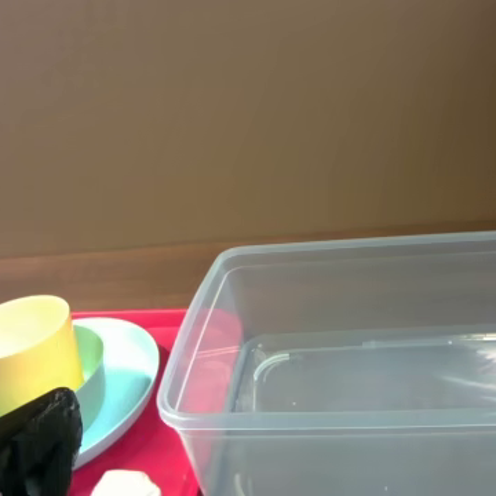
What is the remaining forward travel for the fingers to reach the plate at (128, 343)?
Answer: 0.253 metres from the fingertips.
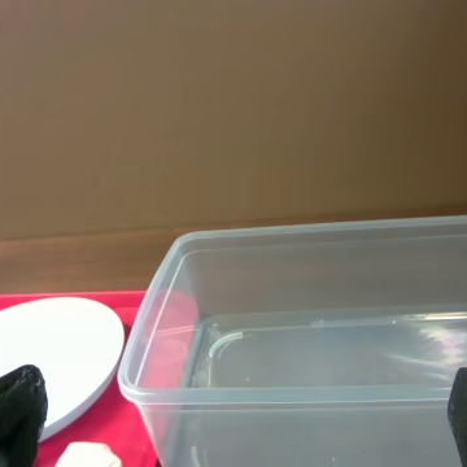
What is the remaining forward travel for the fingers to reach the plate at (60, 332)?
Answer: 0.252 metres from the fingertips.
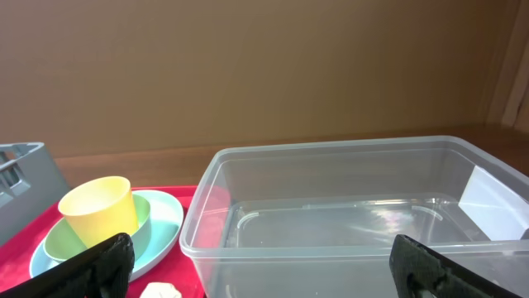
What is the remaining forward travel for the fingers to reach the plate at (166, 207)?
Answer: 0.250 metres from the fingertips.
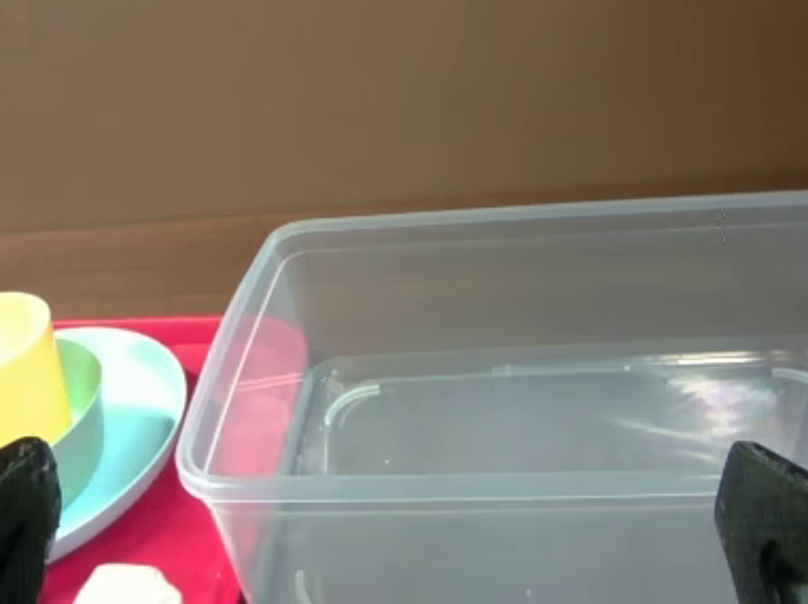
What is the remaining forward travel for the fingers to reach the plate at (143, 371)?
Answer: 0.250 metres from the fingertips.
